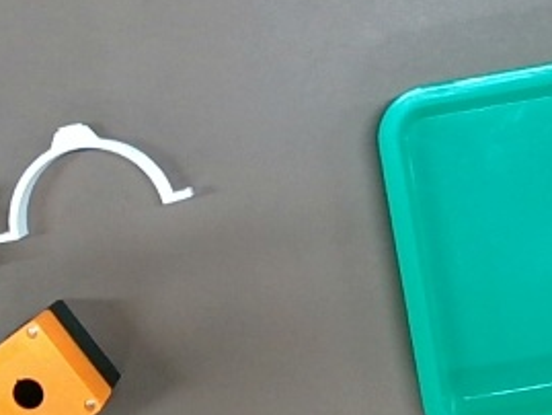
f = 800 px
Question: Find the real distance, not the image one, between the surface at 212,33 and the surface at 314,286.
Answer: About 8.0 inches.

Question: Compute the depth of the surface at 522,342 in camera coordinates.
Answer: Depth: 23.7 inches.

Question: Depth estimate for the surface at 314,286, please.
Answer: 23.8 inches from the camera.

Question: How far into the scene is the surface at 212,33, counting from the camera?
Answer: Depth: 22.8 inches.

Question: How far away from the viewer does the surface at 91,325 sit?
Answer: Roughly 24.2 inches.

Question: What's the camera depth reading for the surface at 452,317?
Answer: Estimated at 23.6 inches.

